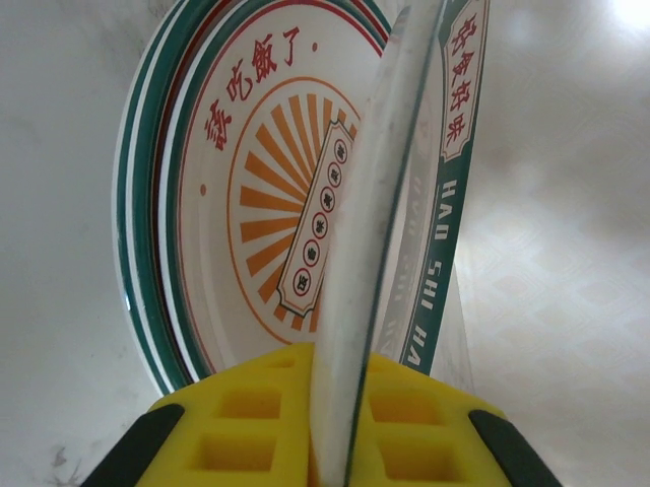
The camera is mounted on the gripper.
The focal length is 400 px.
the round plate at (253, 203) depth value - 0.136 metres
point (348, 470) depth (from camera) - 0.051 metres
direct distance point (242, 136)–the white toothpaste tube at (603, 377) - not in frame
